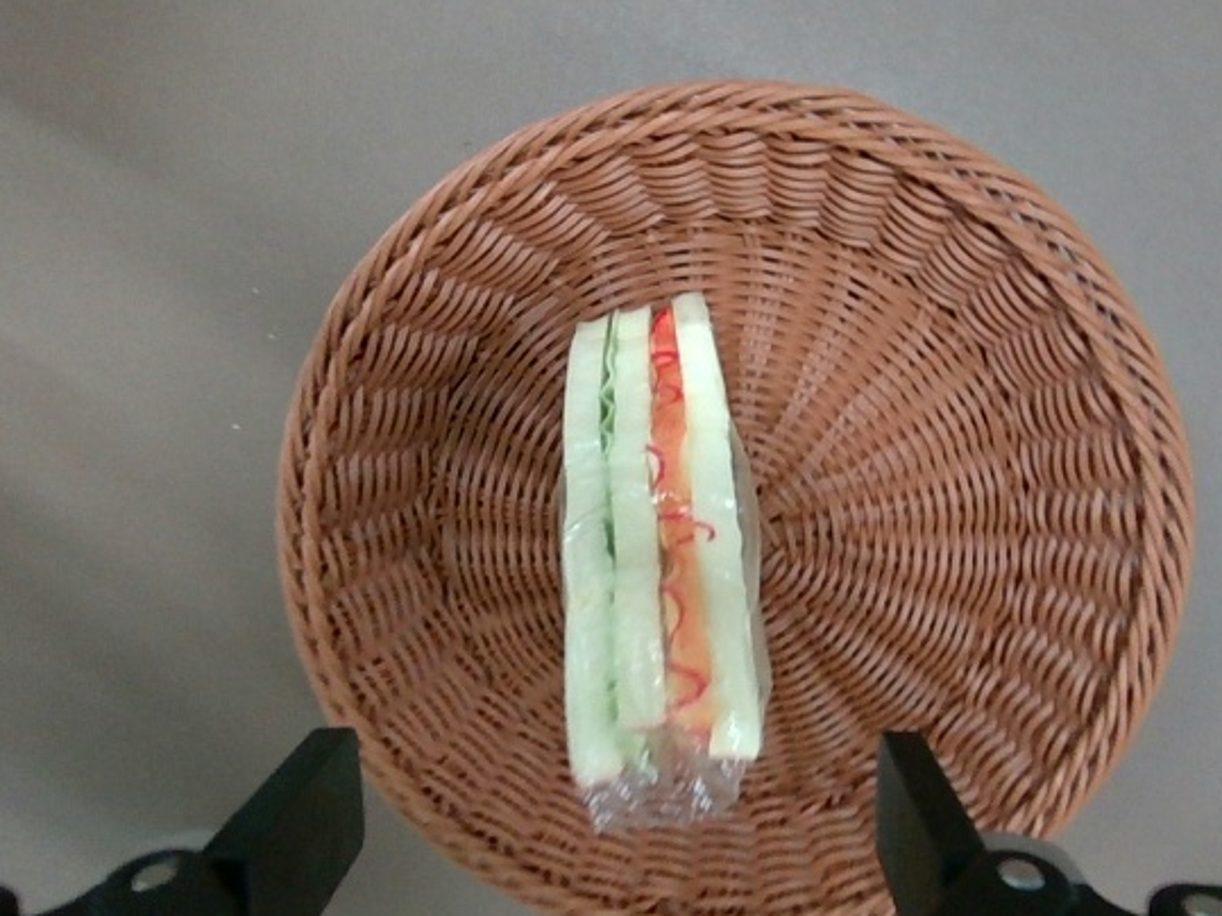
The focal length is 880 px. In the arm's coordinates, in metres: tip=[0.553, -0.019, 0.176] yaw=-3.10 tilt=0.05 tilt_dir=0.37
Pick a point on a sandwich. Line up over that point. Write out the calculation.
Sandwich: at (660, 558)
Going straight down, the gripper lands at: (653, 621)
Offset right in the picture ~ 0.001 m
Offset up in the picture ~ 0.013 m
Picture right, in the arm's axes = (cos(yaw), sin(yaw)) = (cos(-3.10), sin(-3.10)) = (-0.999, -0.042)
Picture up, in the arm's axes = (-sin(yaw), cos(yaw)) = (0.042, -0.999)
Move = offset right * picture right + offset up * picture up = 0.001 * (-0.999, -0.042) + 0.013 * (0.042, -0.999) = (0.000, -0.013) m
Target = tip + move = (0.553, -0.019) + (0.000, -0.013) = (0.553, -0.032) m
Distance to move = sqrt(0.000**2 + (-0.013)**2) = 0.013 m
Lined up before moving (within 0.02 m)? 0.013 < 0.02, so yes
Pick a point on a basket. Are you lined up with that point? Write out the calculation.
Basket: at (980, 477)
Going straight down, the gripper lands at: (653, 621)
Offset right in the picture ~ 0.110 m
Offset up in the picture ~ 0.018 m
Picture right, in the arm's axes = (cos(yaw), sin(yaw)) = (cos(-3.10), sin(-3.10)) = (-0.999, -0.042)
Picture up, in the arm's axes = (-sin(yaw), cos(yaw)) = (0.042, -0.999)
Move = offset right * picture right + offset up * picture up = 0.110 * (-0.999, -0.042) + 0.018 * (0.042, -0.999) = (-0.109, -0.023) m
Target = tip + move = (0.553, -0.019) + (-0.109, -0.023) = (0.444, -0.042) m
Distance to move = sqrt((-0.109)**2 + (-0.023)**2) = 0.111 m
Lined up (within 0.02 m)? 0.111 >= 0.02, so no
